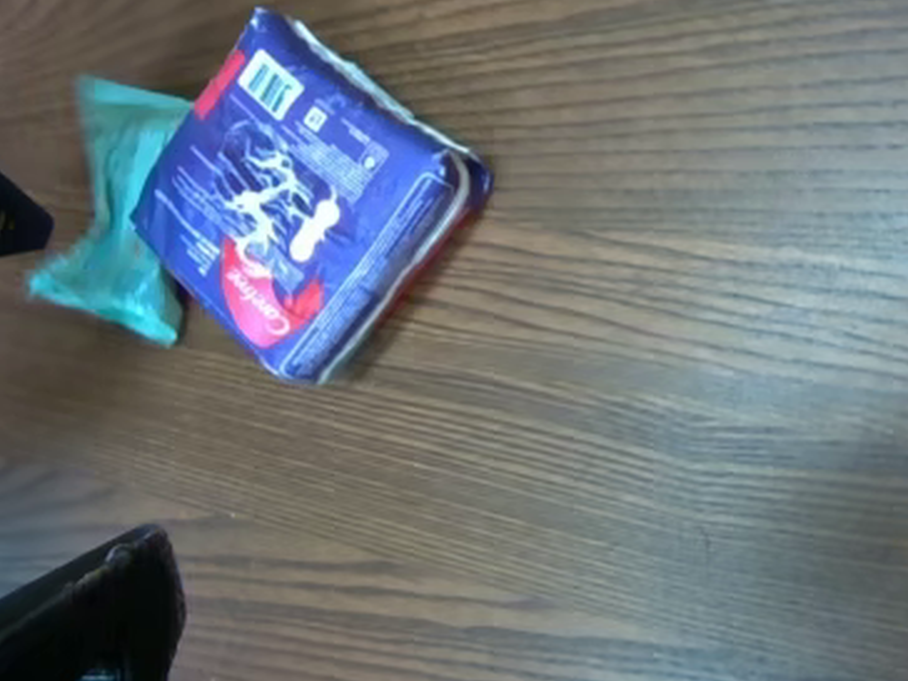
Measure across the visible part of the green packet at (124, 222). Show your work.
True size: about 12.5 cm
Edge pixels: (102, 315), (155, 94)
Size in pixels = sqrt((155 - 102)^2 + (315 - 94)^2) = 227 px
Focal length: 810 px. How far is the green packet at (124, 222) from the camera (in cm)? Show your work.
Depth = focal length * true size / size in pixels = 810 * 12.5 / 227 = 44.6 cm
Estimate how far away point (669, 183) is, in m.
0.353
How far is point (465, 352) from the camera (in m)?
0.378
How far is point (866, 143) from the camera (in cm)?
32.6
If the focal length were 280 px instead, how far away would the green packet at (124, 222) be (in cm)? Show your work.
Depth = focal length * true size / size in pixels = 280 * 12.5 / 227 = 15.4 cm
